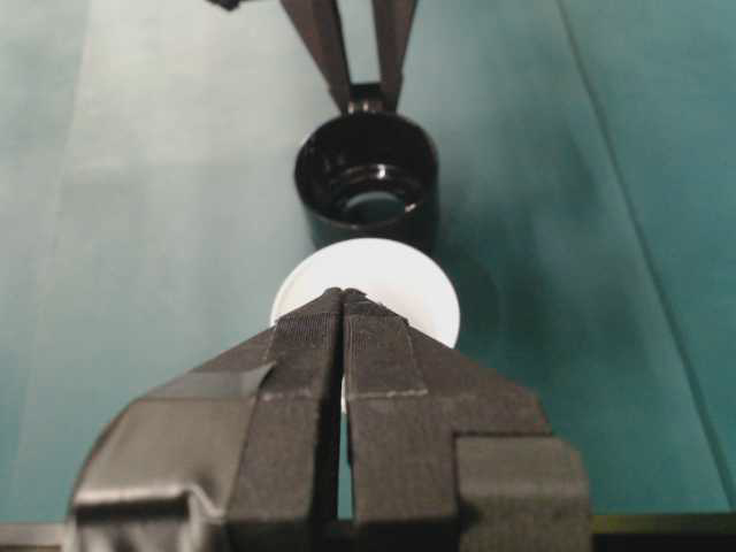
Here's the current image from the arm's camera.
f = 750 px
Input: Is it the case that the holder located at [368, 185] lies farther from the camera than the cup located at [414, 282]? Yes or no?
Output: Yes
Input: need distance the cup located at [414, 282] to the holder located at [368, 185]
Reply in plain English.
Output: The distance is about 10.2cm.
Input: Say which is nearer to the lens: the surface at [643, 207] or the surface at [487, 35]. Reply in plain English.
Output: The closer one is the surface at [643, 207].
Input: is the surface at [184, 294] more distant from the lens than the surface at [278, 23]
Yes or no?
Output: No
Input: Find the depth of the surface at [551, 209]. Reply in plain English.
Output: The surface at [551, 209] sits about 41.5cm away.
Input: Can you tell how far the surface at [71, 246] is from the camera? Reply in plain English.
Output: 44.0cm, roughly.
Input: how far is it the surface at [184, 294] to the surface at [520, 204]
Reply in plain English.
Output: approx 19.4cm
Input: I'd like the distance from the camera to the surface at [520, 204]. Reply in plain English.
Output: The depth is 42.0cm.
